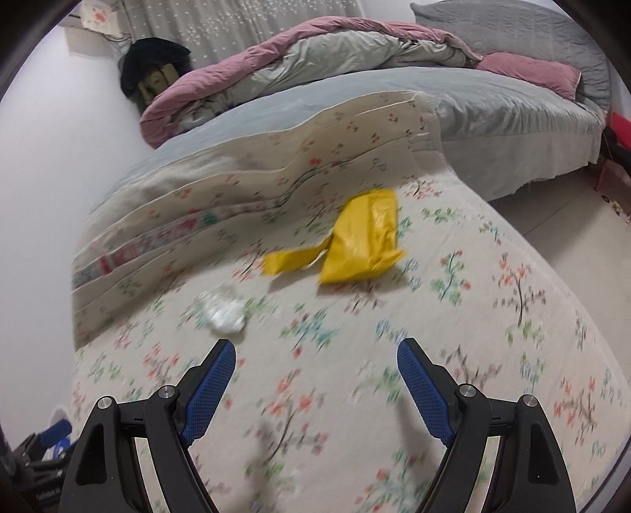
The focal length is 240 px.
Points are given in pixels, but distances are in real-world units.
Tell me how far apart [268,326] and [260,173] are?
5.55 inches

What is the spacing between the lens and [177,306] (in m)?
0.230

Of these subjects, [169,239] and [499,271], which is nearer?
[499,271]

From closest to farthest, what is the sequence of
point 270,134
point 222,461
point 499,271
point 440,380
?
1. point 440,380
2. point 222,461
3. point 499,271
4. point 270,134

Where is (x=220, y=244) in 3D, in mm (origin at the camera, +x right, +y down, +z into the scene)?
(-111, -39, 264)

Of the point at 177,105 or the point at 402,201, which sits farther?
the point at 177,105

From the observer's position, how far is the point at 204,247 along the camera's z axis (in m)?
0.255

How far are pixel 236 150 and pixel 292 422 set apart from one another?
0.245 m

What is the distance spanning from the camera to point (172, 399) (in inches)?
2.52

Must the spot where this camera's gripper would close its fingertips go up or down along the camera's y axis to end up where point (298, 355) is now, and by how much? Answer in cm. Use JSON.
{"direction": "down", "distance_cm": 1.9}

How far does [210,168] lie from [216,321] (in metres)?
0.154

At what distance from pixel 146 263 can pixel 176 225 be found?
5.8 centimetres

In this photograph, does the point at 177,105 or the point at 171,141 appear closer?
the point at 171,141

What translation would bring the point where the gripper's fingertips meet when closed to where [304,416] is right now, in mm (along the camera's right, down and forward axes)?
(-9, 53, 10)

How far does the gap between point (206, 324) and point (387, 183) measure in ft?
0.820

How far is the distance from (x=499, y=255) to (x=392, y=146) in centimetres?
17.3

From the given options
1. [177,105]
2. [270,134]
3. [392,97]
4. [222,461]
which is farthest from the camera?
[177,105]

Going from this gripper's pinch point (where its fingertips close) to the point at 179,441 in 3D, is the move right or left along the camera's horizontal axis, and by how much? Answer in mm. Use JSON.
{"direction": "left", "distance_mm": 40}

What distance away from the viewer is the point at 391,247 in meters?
0.195

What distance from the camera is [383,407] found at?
13.1cm

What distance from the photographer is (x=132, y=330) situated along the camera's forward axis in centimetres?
23.0

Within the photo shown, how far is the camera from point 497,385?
0.374ft

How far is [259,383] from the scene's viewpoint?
16.1 cm

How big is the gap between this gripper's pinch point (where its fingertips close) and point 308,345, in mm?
44

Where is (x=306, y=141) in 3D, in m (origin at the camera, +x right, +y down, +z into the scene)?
(-0.010, -0.131, 0.208)

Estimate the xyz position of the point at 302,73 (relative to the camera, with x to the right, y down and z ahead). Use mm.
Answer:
(-56, -789, 699)

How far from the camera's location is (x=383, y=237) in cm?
19.9
